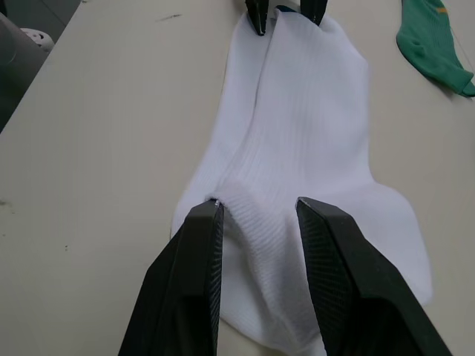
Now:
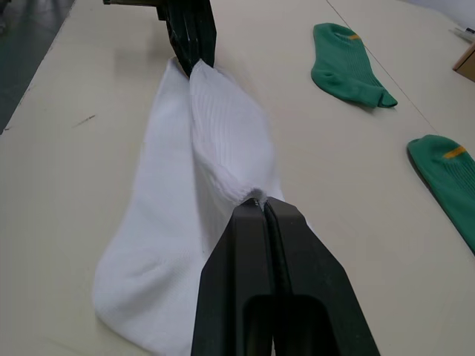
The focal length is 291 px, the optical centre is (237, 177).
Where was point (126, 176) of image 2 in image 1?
[212, 93]
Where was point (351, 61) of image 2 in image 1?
[436, 36]
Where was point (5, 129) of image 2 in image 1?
[82, 1]
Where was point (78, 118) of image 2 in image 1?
[161, 13]
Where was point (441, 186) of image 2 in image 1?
out of view
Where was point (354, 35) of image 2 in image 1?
[442, 8]
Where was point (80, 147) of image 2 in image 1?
[163, 46]
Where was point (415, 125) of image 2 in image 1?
out of view
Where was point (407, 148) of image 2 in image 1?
out of view
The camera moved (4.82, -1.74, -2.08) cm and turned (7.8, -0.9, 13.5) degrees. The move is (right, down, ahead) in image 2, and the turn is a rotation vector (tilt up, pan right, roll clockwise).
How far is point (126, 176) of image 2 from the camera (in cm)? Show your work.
Same point in image 1: (212, 93)
Lens distortion: small
Without the rotation = (212, 93) rotated by (-7.8, 0.9, -13.5) degrees = (203, 142)
Disparity in x = 203 − 126 = 77 px
Pixels from centre = 203 − 237 = -34 px
Depth = (focal length × move right − pixels from centre × move ahead) / disparity = (291 × 4.82 − (-34) × (-2.08)) / 77 = (1402.62 − 70.72) / 77 = 1331.9 / 77 = 17.3 cm
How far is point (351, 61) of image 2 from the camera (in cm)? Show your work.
Same point in image 1: (436, 36)
Lens distortion: too large to triangulate
Estimated depth ≈ 35.8 cm
